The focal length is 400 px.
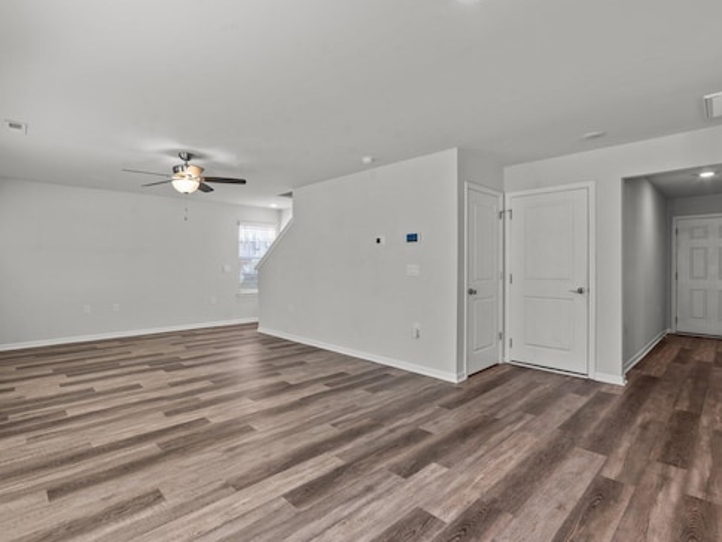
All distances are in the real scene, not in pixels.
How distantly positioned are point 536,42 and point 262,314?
6.17 meters

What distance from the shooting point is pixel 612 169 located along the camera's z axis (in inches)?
175

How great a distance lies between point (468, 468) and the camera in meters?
2.58

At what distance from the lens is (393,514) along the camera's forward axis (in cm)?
207

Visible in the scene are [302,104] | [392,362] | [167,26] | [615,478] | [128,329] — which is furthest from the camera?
[128,329]

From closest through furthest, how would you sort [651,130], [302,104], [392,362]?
[302,104]
[651,130]
[392,362]

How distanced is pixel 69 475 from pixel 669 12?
164 inches

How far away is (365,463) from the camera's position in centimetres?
258

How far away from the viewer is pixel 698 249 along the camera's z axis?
7343mm

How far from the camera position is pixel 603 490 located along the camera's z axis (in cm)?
239

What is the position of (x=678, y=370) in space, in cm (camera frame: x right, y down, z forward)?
(375, 117, 507)

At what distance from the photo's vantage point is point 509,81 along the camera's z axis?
2837 mm

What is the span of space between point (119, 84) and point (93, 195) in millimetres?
4592

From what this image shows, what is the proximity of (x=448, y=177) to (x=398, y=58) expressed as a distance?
2.15 m

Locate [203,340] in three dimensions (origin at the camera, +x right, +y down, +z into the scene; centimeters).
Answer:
(-266, 115, 649)

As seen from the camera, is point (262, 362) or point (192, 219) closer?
point (262, 362)

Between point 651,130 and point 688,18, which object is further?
point 651,130

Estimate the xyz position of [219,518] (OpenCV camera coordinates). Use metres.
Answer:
(-0.72, 1.24, 1.97)

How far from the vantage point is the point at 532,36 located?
2281 millimetres

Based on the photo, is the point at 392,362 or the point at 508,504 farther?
the point at 392,362

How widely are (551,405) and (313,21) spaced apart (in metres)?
3.61

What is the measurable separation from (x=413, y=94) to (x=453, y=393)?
277 cm

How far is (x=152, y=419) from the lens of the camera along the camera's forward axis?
317cm
